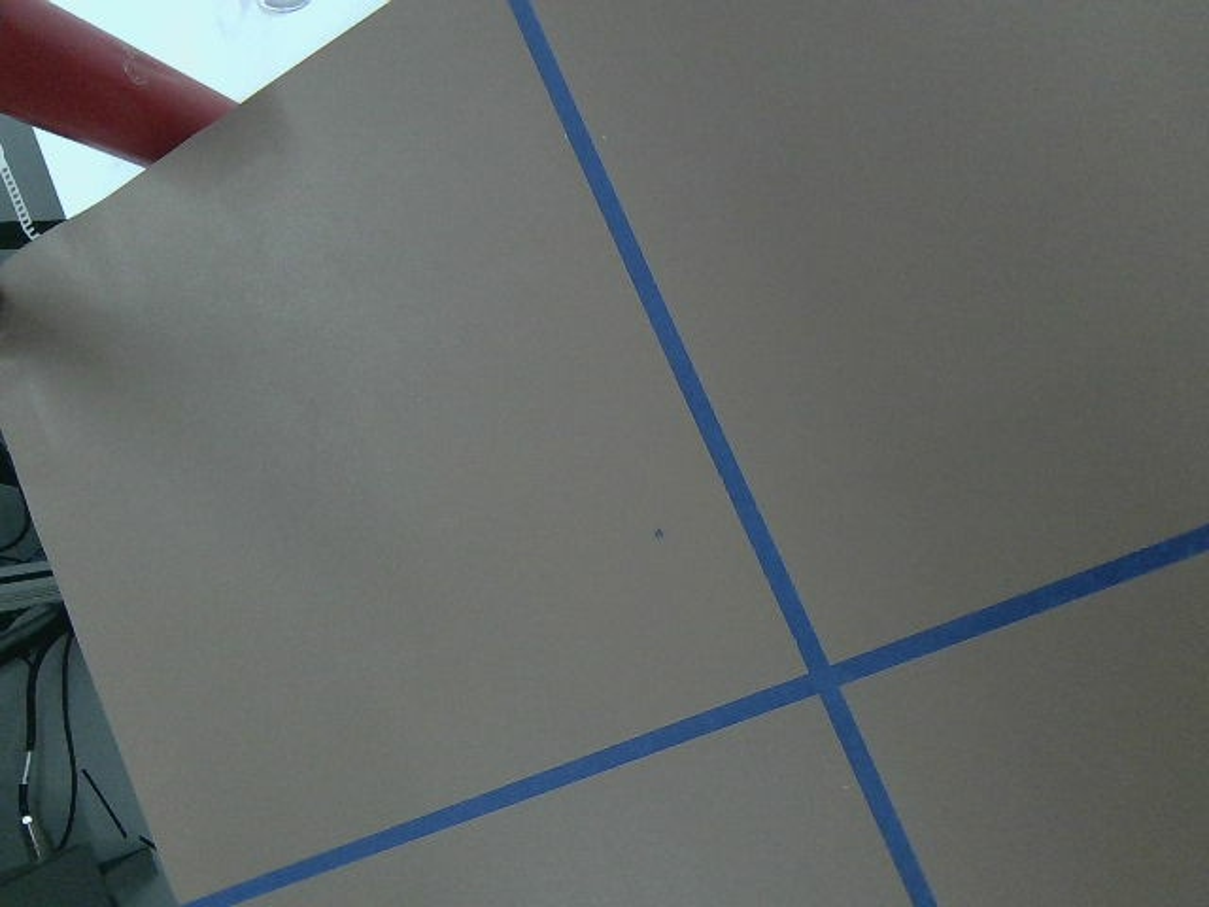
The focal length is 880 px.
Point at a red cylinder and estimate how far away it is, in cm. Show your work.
Position in the image: (95, 102)
Edge pixels: (72, 141), (124, 42)
Size in pixels = √((124 − 72)² + (141 − 42)²) = 112 px
Physical size ≈ 6.0 cm
Depth = focal length × physical size / size in pixels = 880 × 6.0 / 112 = 47.1 cm
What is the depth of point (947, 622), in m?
0.39
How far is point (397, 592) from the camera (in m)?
0.47
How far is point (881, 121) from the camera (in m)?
0.40
